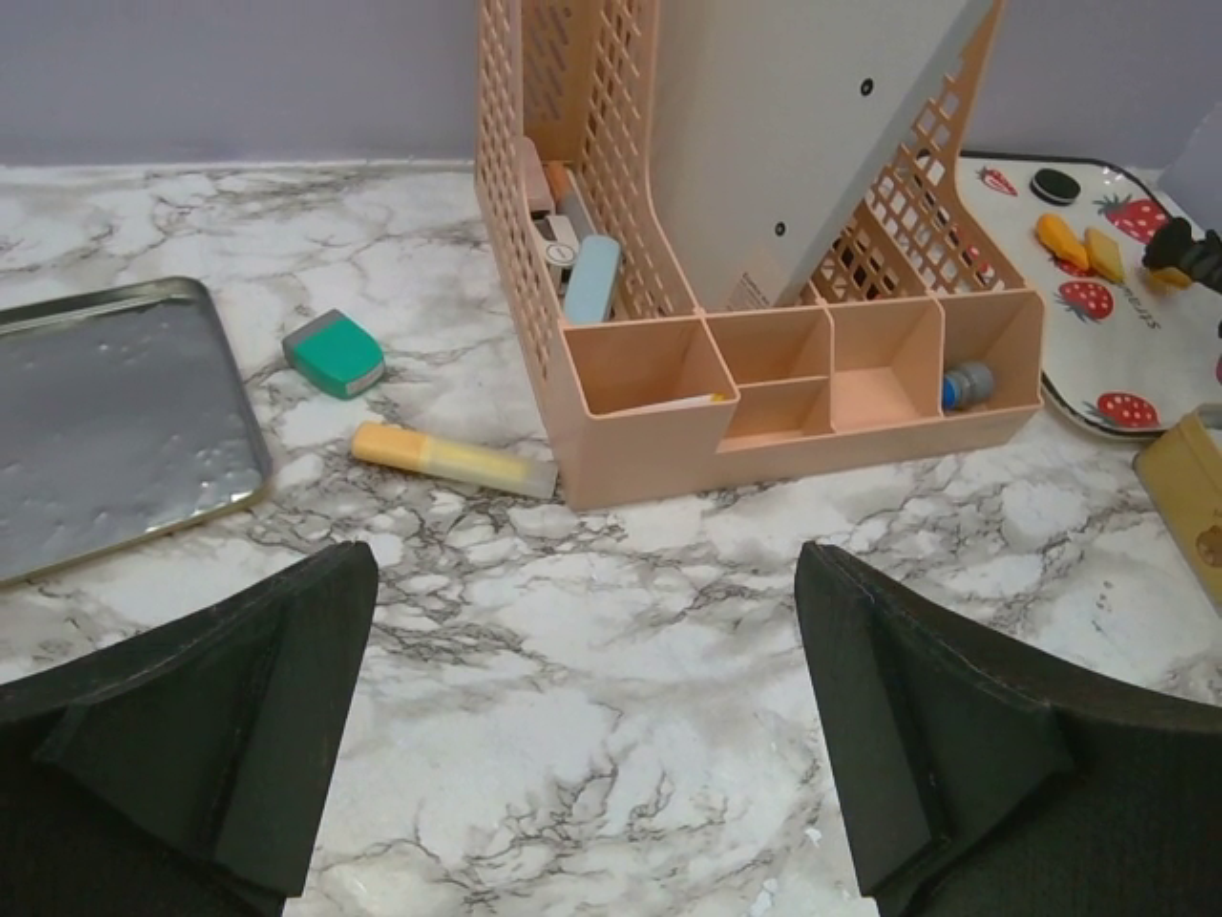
The estimated depth of the yellow marker located at (392,447) from the camera is 42.6 cm.
The physical width of the green eraser located at (333,352) comes out to 5.7 cm.
The metal tray located at (128,428) sits 42.2 cm from the camera.
